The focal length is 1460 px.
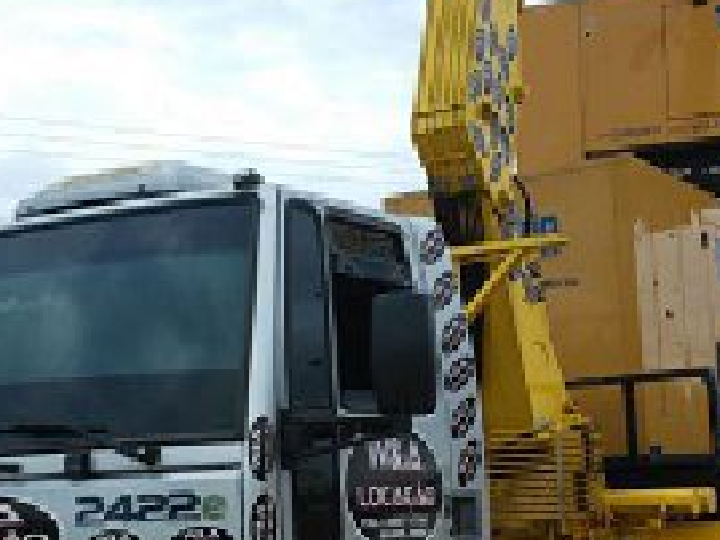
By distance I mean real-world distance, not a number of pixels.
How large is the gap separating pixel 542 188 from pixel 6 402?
128 inches

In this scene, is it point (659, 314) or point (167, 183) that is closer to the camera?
point (167, 183)

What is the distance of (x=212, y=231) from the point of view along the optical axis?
14.0 feet

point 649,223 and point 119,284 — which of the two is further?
point 649,223

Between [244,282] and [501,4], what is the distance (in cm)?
291

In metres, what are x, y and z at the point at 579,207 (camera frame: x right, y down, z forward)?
(1.00, -0.29, 6.68)

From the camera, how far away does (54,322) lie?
4321mm

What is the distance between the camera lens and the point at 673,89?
8.71m

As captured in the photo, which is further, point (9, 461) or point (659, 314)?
point (659, 314)

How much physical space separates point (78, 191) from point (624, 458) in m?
2.80

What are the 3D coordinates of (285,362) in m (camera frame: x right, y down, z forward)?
(-0.21, 0.26, 4.06)

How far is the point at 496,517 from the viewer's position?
5.52 meters

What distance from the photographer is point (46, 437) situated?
4070 millimetres

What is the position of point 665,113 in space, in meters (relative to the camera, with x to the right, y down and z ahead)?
(1.82, -0.93, 8.71)

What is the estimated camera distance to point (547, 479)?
556 centimetres

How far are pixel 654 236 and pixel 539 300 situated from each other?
1.05 metres

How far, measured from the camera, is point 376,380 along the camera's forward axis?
400 cm

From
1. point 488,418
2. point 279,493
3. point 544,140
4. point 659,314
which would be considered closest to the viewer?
point 279,493

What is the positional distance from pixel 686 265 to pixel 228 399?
3822 mm

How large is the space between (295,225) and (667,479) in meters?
2.63

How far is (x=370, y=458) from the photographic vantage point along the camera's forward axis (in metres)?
4.37

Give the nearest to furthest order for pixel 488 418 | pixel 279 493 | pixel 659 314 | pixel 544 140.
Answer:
1. pixel 279 493
2. pixel 488 418
3. pixel 659 314
4. pixel 544 140

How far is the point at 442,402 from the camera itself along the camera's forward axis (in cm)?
490
